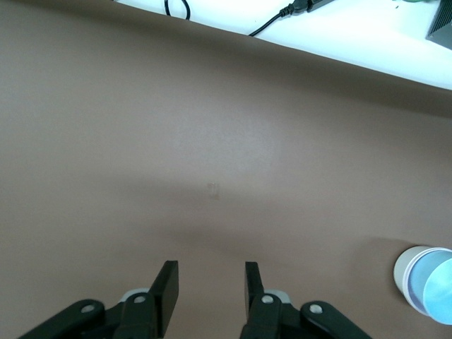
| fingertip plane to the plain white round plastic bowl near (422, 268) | 28 cm |
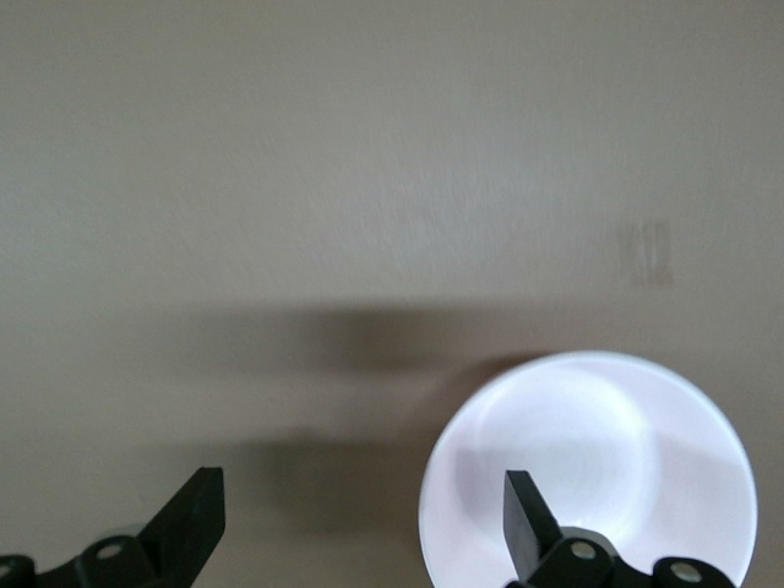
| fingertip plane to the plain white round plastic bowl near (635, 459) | 4 cm |
